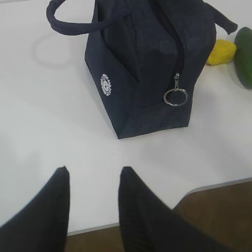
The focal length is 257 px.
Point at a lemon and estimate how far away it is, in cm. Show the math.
Location: (221, 51)
Opposite edges: (218, 64), (228, 41)
Apparent size = sqrt((228 - 218)^2 + (64 - 41)^2) = 25 px
True size ≈ 5.1 cm
Distance = focal length * true size / apparent size = 257 * 5.1 / 25 = 52.4 cm
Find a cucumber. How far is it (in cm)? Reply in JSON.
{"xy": [246, 50], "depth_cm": 50.0}
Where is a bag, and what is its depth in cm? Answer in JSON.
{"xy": [147, 63], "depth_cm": 29.5}
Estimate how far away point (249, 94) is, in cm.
46.4
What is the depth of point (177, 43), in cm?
29.3
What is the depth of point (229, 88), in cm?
47.4
